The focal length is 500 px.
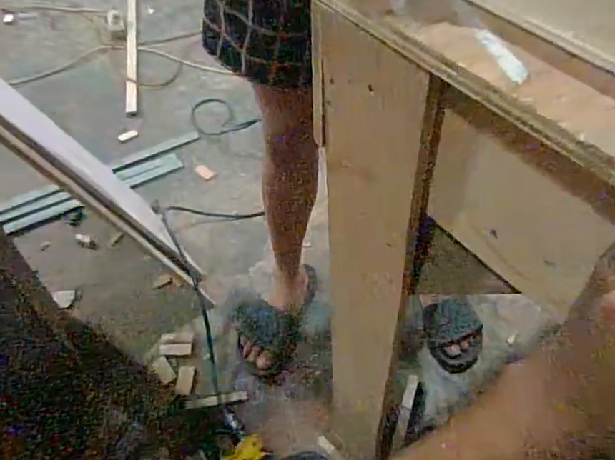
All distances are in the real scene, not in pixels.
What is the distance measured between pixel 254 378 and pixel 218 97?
3.478 feet

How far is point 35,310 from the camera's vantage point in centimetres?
94.6

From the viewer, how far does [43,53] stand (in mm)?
1872

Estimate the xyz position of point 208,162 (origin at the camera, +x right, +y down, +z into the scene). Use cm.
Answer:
(-28.4, -19.4, 144.9)

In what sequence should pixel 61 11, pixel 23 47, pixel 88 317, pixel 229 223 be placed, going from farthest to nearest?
pixel 61 11 → pixel 23 47 → pixel 229 223 → pixel 88 317

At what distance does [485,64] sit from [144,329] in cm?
100.1

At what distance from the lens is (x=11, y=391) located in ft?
2.946

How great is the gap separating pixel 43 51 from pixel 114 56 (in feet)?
1.131

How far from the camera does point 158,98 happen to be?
1664 millimetres

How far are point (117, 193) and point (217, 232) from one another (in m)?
0.277

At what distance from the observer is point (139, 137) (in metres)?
1.516

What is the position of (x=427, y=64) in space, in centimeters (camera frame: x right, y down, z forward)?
(6.3, -8.7, 26.5)

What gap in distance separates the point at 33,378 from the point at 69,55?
4.524ft

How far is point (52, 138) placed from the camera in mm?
1133

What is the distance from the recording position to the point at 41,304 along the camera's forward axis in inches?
37.70

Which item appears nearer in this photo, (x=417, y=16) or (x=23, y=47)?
(x=417, y=16)

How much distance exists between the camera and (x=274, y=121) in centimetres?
66.5

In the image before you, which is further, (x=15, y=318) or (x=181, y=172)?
(x=181, y=172)

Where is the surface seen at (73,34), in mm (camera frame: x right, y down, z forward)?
(-916, -765, 1975)

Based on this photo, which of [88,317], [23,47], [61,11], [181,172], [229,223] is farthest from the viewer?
[61,11]

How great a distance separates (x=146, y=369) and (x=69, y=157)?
533 millimetres

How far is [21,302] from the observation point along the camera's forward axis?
3.036 feet

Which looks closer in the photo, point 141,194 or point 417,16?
point 417,16
